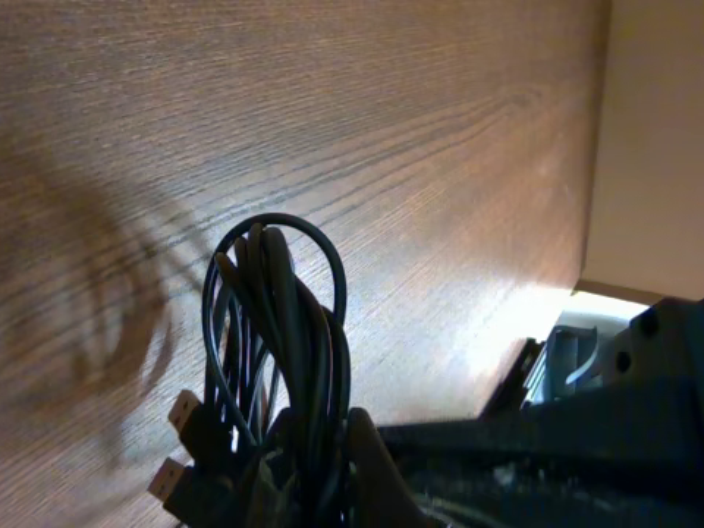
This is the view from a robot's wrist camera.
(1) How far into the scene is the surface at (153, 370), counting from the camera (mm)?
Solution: Maybe 172 mm.
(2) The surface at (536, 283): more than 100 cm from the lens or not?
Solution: no
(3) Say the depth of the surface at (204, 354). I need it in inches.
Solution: It's about 7.5 in away.
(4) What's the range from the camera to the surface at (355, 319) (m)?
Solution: Close to 0.279 m.
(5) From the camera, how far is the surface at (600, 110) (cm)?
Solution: I'd estimate 76.3 cm.
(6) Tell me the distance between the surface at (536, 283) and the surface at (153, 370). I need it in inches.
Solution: approx 21.5 in
